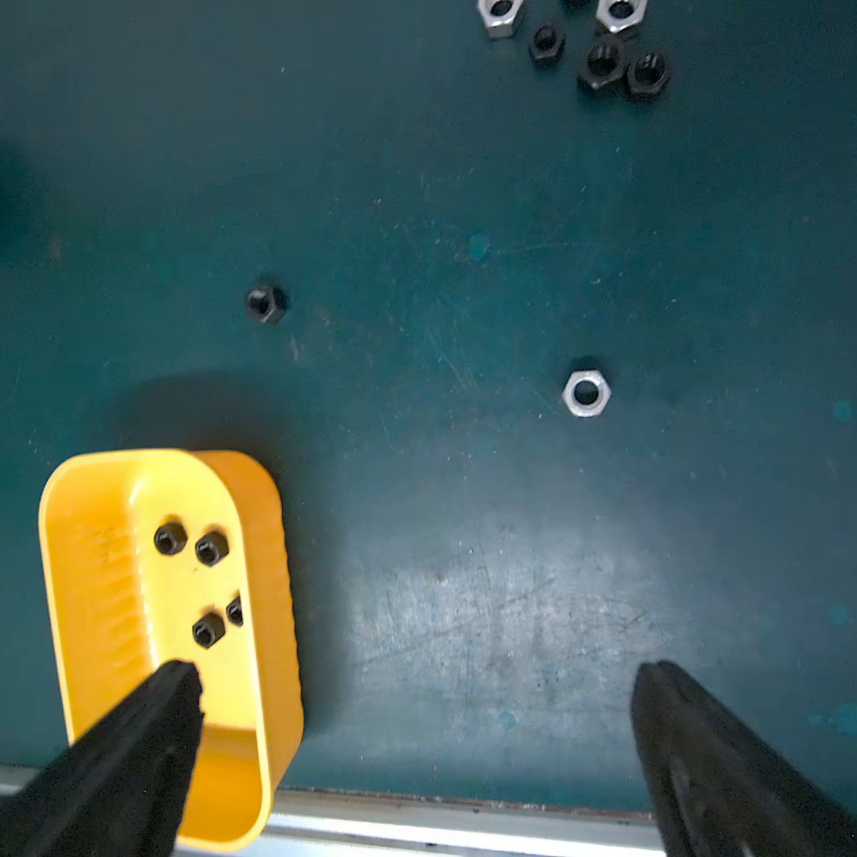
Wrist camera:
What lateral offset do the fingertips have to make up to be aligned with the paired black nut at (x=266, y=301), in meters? For the paired black nut at (x=266, y=301): 0.094 m left.
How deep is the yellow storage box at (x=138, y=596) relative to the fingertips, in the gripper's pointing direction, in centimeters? Still 22.5 cm.
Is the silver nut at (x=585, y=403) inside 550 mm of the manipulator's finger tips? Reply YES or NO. YES
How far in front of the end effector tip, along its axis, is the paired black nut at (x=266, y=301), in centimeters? Roughly 27.0 cm.
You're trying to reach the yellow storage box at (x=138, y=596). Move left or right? Hmm, left.
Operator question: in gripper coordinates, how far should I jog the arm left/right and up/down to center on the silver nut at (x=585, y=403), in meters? In the gripper frame, pointing the fingers straight at the silver nut at (x=585, y=403) calls for a shift of 0.109 m right and 0.030 m down.
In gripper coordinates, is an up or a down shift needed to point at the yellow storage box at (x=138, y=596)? To aim directly at the yellow storage box at (x=138, y=596), the end effector must shift, in its own frame, down.
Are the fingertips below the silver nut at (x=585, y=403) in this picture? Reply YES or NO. YES.
